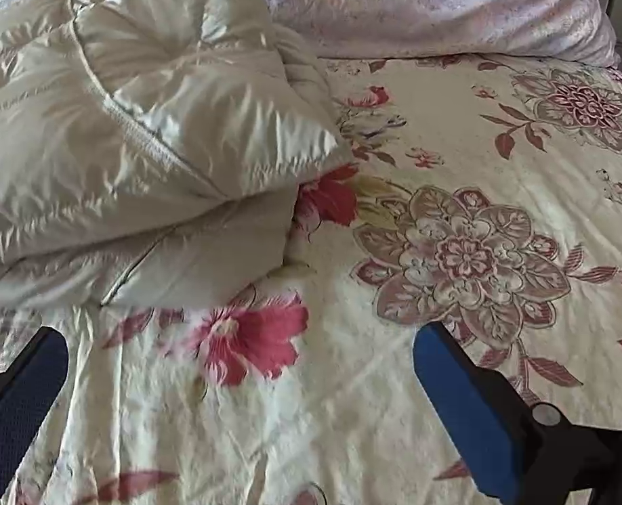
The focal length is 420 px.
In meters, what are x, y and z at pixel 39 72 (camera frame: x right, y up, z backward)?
(-0.168, 0.112, -0.203)

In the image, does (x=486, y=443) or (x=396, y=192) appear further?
(x=396, y=192)

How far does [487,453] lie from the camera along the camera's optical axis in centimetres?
7.6

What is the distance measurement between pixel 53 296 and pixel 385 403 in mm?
201

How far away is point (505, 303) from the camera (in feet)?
0.81

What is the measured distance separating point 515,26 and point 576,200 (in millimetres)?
238

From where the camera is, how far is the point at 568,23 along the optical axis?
400 mm

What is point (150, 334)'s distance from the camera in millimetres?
231

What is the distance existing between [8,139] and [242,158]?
0.13m

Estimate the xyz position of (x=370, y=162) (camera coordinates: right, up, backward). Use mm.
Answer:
(48, 70, -320)

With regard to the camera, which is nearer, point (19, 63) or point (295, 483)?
point (295, 483)

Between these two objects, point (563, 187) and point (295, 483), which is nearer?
point (295, 483)

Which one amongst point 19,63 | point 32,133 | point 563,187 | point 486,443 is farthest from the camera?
point 563,187

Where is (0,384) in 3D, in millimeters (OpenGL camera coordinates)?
(-68, -32, -72)

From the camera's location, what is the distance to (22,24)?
0.23 metres

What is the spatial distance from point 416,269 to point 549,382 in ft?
0.38

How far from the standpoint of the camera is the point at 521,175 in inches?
12.40

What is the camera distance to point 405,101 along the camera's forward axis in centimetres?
37.2

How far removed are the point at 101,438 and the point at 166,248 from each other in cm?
11.5

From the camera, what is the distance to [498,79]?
15.84 inches

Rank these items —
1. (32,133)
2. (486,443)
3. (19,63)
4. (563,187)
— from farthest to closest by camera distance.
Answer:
(563,187) > (19,63) > (32,133) > (486,443)

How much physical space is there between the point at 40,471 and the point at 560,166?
17.54 inches

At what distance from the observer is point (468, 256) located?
26.8cm
